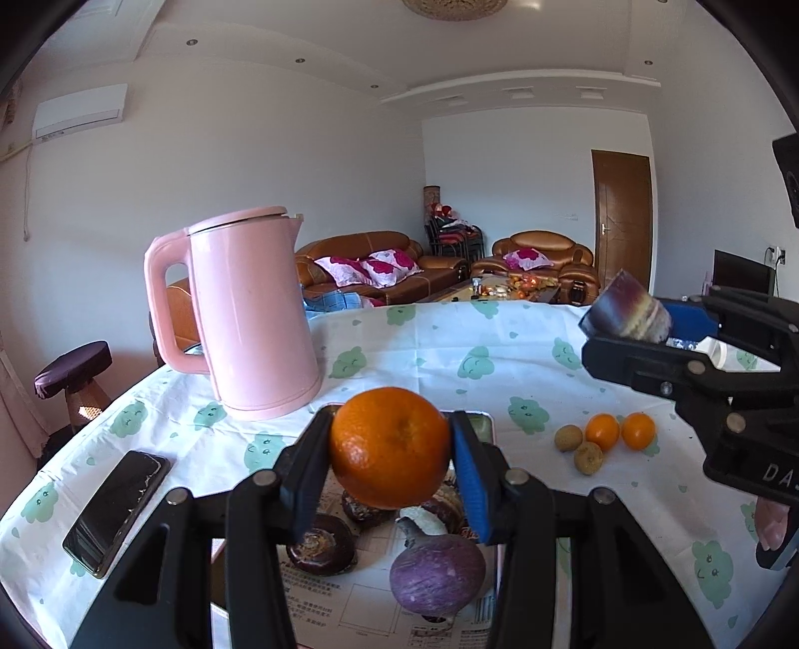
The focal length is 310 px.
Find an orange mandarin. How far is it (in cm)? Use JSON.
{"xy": [390, 446], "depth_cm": 9.3}
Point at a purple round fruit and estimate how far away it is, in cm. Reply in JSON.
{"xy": [437, 574], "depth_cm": 11.0}
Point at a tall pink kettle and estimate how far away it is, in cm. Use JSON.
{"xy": [250, 314], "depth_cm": 29.3}
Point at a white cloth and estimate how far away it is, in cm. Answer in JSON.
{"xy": [450, 349], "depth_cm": 42.0}
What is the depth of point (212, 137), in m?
1.773
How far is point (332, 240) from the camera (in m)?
2.855
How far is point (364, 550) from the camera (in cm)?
16.8
